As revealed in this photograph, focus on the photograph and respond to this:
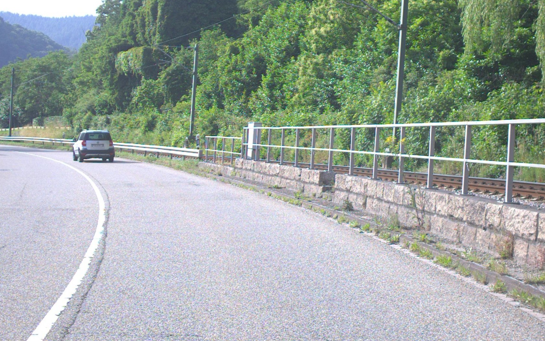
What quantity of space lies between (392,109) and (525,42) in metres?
7.13

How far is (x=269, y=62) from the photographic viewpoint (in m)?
74.9

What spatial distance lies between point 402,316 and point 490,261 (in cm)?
361

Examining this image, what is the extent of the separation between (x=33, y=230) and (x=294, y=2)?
204 ft

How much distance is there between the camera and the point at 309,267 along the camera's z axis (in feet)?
43.2

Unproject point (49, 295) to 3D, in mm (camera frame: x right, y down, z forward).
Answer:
(-2152, 1202, 10811)

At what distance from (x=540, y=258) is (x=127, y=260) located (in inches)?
195

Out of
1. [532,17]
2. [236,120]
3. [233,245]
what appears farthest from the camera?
[236,120]

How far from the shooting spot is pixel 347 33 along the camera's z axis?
66.1m

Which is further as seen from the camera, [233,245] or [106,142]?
[106,142]

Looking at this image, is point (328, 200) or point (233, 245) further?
point (328, 200)

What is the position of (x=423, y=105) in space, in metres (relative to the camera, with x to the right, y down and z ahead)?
(5.85, -2.52, 43.22)

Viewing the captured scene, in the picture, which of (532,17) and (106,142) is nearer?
(532,17)

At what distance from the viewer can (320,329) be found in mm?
8970

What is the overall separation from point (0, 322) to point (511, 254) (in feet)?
20.8

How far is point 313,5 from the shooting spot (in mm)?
72616

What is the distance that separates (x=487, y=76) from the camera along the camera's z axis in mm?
42797

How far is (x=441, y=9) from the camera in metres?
51.0

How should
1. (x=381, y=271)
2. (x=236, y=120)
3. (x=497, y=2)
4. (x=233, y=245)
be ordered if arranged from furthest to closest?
(x=236, y=120), (x=497, y=2), (x=233, y=245), (x=381, y=271)

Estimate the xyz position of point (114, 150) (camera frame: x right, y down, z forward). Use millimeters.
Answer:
(-7924, -1004, 55934)

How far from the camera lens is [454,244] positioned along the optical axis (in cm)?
1500

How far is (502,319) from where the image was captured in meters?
9.45

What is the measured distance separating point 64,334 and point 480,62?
117 feet
